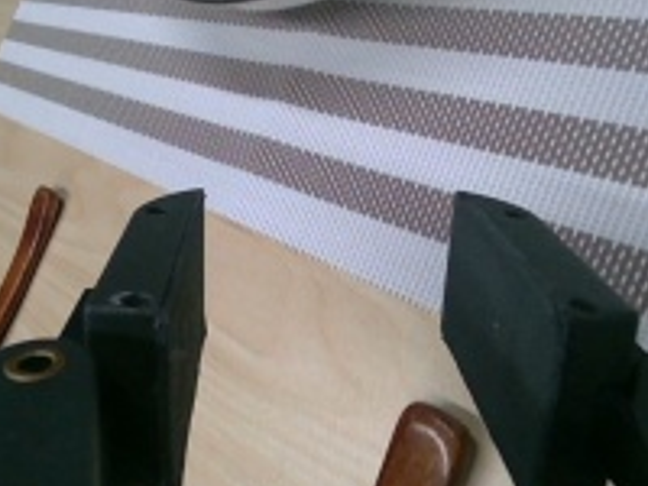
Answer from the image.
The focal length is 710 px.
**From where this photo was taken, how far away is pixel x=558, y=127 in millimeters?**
151

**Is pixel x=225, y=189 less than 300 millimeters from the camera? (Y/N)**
Y

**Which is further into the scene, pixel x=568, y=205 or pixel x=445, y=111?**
pixel x=445, y=111

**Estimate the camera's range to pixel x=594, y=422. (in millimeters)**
76

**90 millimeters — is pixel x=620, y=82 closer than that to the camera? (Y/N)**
N

